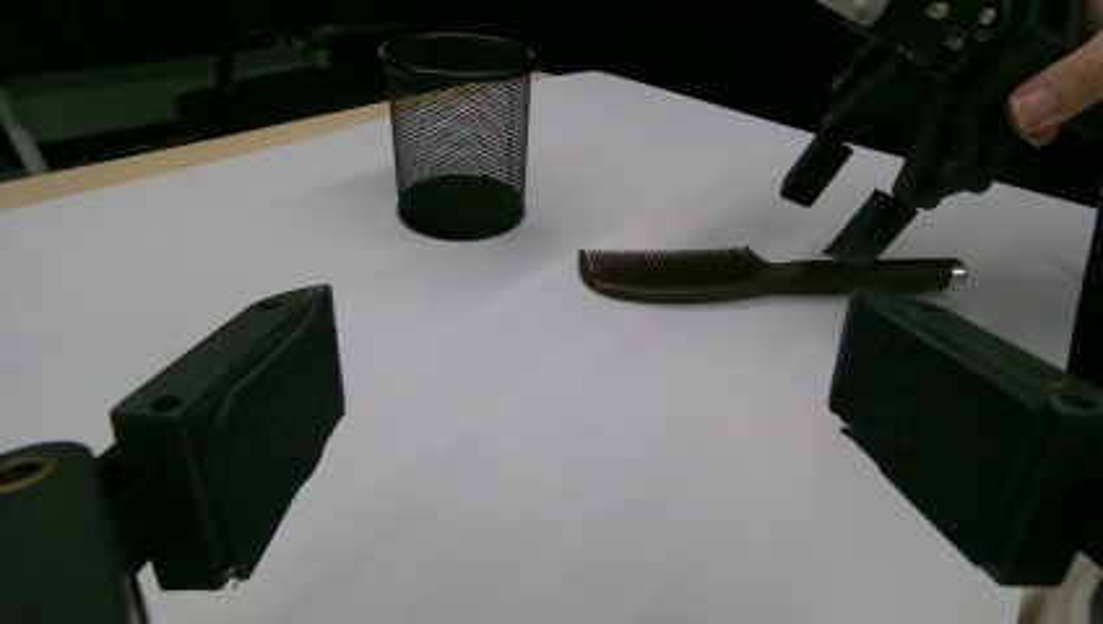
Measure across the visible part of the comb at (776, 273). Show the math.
Physical size ≈ 22.5 cm
Edges: (581, 277), (966, 270)
Size in pixels = √((966 - 581)² + (277 - 270)²) = 385 px
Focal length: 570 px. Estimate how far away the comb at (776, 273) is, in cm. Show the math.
Depth = focal length · physical size / size in pixels = 570 · 22.5 / 385 = 33.3 cm
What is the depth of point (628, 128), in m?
0.53
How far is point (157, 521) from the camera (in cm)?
6.5
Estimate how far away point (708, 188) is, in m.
0.43
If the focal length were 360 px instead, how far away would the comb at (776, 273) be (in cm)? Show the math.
Depth = focal length · physical size / size in pixels = 360 · 22.5 / 385 = 21.0 cm
